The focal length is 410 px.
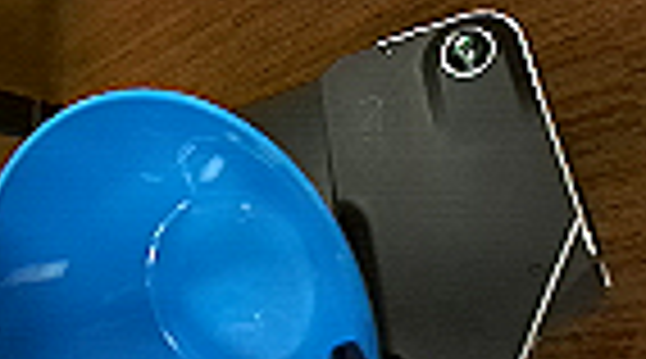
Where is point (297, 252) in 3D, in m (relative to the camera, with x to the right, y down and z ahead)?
(-0.010, 0.029, 0.160)

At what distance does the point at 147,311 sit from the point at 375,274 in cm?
31.3

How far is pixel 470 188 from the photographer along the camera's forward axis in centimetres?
43.4

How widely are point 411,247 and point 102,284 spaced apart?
13.30 inches

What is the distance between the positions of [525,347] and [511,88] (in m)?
0.253

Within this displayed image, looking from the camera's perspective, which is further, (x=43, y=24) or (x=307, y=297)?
(x=43, y=24)

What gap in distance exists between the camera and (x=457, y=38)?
457 mm

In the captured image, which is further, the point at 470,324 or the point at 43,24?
the point at 43,24

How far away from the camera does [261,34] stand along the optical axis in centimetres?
84.9

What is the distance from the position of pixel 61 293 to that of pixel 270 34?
75.9cm

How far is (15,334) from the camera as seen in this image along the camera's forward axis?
0.508 feet

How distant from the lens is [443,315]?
427 millimetres

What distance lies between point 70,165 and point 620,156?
0.654m

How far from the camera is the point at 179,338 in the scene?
18.3cm

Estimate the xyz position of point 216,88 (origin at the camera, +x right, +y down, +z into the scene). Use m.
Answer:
(-0.239, -0.203, 0.906)

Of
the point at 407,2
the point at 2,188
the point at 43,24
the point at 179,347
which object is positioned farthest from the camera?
the point at 43,24

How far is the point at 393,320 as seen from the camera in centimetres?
44.6

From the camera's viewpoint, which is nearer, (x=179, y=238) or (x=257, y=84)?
(x=179, y=238)

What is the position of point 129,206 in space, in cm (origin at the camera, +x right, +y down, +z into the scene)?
(-8.4, 1.2, 17.3)

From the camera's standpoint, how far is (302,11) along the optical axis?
80.3cm

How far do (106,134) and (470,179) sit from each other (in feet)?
1.217

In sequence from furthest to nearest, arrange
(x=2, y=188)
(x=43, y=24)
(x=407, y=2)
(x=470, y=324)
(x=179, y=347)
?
(x=43, y=24) → (x=407, y=2) → (x=470, y=324) → (x=179, y=347) → (x=2, y=188)

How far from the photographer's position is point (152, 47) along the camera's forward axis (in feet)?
3.234
